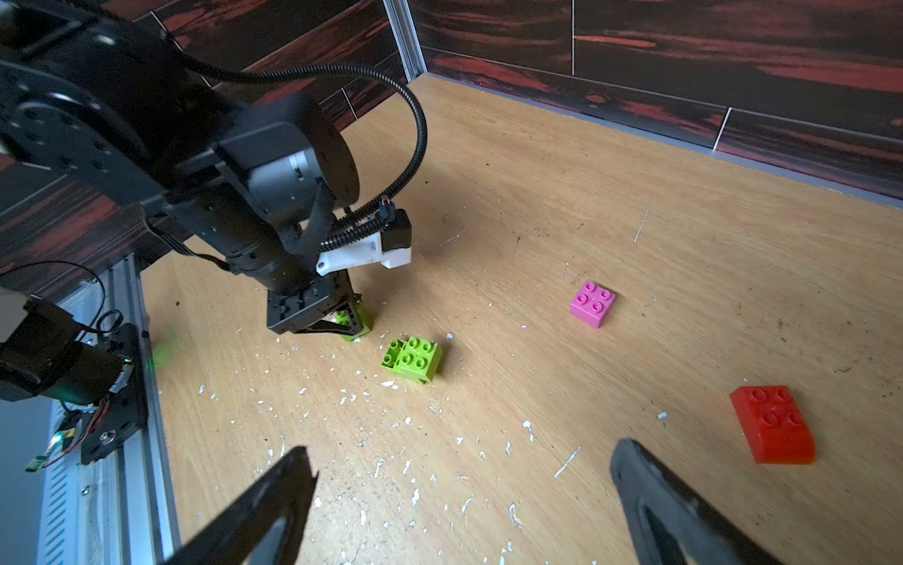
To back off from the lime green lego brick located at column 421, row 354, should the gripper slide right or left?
Right.
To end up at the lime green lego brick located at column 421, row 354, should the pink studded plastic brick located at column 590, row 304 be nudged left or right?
Left.
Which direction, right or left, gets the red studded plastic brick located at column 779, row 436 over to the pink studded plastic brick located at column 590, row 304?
Left.
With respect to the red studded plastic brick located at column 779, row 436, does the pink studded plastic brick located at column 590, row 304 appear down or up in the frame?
Up.
